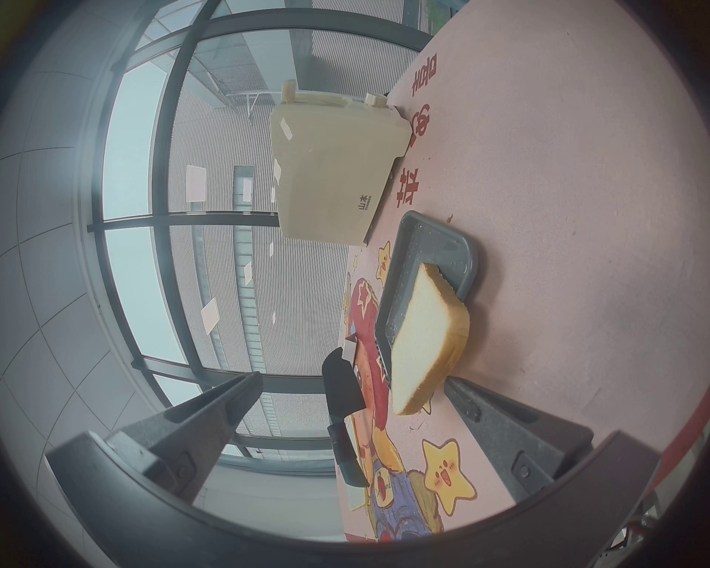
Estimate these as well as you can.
If I'm looking through this camera, how far away is the surface at (405, 235)? No need to be exact. around 183 millimetres
Give me the range from the camera to the surface at (318, 119). No need to be exact. around 165 millimetres
What's the 3D distance the surface at (340, 456) to the surface at (323, 124)? No need to be exact. around 422 millimetres
Looking at this photo, is the surface at (496, 245) or the surface at (338, 180) farther from where the picture was taken? the surface at (338, 180)
